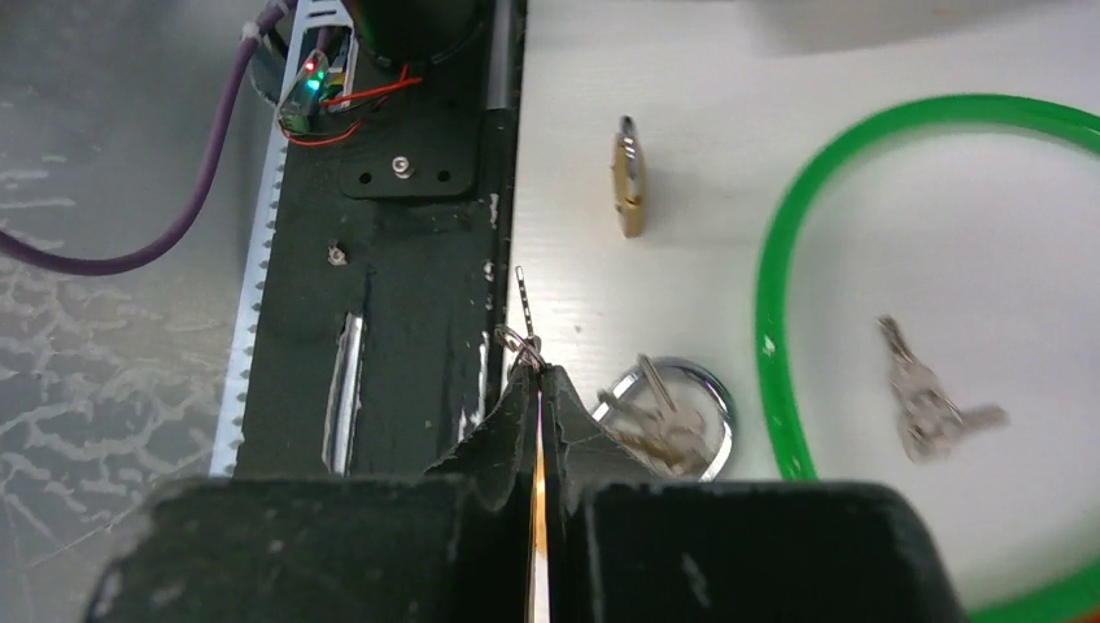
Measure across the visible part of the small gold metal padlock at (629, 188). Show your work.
Real span ≈ 5.3 cm
Edge pixels: (629, 116), (629, 238)
Span in the image = 238 - 116 = 122 px
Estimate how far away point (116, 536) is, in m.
0.25
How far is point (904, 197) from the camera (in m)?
0.25
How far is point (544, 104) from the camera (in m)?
0.29
